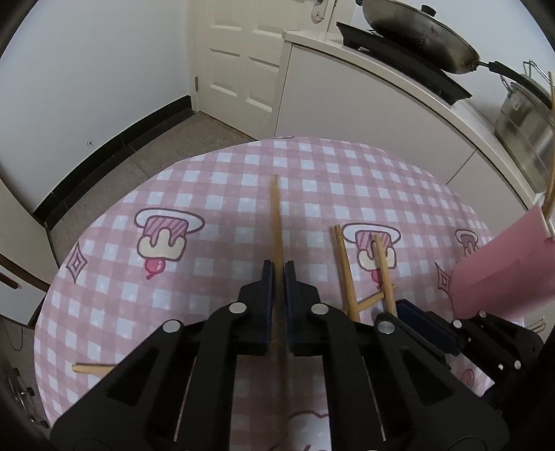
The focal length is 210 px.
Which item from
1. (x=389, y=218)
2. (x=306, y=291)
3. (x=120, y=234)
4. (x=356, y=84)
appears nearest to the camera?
(x=306, y=291)

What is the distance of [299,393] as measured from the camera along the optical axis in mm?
89

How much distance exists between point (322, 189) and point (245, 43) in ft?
3.509

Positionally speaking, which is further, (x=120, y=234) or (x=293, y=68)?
(x=293, y=68)

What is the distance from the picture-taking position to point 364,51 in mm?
297

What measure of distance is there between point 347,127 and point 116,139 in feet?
4.387

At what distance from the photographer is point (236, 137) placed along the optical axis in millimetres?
1259

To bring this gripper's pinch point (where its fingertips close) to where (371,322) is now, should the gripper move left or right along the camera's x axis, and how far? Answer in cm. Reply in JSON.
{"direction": "right", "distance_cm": 6.0}

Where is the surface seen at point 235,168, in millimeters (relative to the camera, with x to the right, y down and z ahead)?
(-36, -37, 170)

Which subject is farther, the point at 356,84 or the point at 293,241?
the point at 356,84

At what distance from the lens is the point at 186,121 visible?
1.297 metres

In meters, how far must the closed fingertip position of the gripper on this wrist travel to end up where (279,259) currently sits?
0.007

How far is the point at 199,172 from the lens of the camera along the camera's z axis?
0.531ft

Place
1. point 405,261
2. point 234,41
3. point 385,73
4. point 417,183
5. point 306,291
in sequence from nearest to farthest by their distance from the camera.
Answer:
point 306,291 → point 405,261 → point 417,183 → point 385,73 → point 234,41

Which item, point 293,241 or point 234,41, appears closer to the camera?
point 293,241

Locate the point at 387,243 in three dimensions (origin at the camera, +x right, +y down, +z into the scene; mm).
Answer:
(85, 23, 152)

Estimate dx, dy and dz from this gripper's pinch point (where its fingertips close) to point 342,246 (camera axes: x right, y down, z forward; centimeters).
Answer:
(4.3, -1.3, 1.1)

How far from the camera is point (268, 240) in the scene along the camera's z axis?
140 millimetres

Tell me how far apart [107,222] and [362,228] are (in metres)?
0.196

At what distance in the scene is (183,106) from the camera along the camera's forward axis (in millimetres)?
1308

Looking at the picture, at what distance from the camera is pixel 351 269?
0.136 m

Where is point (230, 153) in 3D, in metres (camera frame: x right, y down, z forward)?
(-0.042, -0.053, 0.179)

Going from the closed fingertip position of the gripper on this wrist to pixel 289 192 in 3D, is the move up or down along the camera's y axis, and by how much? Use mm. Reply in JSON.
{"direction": "up", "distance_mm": 51}

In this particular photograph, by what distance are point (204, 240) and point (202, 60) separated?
1.385 meters

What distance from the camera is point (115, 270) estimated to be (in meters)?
0.108

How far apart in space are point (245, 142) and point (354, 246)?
3.972 feet

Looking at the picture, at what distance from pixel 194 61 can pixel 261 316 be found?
151.8cm
